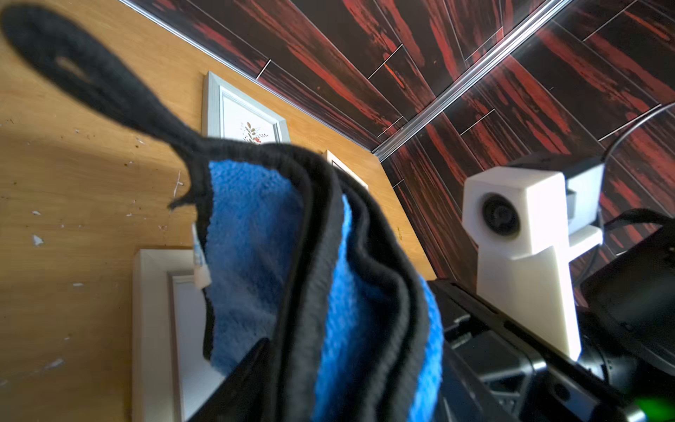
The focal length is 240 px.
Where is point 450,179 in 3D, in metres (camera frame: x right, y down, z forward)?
(0.345, -0.094, 0.750)

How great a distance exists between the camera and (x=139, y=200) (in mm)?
225

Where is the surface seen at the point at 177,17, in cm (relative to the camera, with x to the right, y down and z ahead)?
(-26.5, -29.2, 38.0)

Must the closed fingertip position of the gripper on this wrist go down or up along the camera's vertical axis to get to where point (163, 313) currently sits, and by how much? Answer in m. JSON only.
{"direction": "down", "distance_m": 0.029}

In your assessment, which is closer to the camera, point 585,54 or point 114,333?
point 114,333

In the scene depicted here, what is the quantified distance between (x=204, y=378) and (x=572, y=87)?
0.915 meters

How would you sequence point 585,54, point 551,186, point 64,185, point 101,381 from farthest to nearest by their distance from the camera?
point 585,54, point 64,185, point 101,381, point 551,186

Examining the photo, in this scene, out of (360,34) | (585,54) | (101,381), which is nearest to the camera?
(101,381)

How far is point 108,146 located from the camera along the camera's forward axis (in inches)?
8.96

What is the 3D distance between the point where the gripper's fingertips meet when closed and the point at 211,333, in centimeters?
6.0

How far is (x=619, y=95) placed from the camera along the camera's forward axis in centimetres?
54.9

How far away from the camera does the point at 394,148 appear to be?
875 mm

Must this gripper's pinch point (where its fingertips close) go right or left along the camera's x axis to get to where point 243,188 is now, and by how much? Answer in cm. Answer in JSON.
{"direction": "left", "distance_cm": 3.5}

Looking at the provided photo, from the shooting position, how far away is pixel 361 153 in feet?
2.620

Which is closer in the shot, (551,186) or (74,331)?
(551,186)

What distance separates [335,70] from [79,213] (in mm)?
533

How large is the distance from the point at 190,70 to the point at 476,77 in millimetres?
774

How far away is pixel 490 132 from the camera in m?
0.701

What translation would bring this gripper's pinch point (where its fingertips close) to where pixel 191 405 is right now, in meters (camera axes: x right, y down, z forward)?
(-0.114, 0.088, 0.083)

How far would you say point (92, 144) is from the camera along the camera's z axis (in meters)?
0.218

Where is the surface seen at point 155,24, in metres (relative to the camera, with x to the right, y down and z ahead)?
(-0.285, -0.266, 0.360)

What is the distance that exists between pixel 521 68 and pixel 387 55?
40.7 centimetres

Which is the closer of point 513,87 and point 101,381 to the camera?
point 101,381

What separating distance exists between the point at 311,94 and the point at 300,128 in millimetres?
111

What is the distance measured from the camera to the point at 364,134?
794 millimetres

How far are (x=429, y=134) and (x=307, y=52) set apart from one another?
0.484 meters

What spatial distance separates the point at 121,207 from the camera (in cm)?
21.1
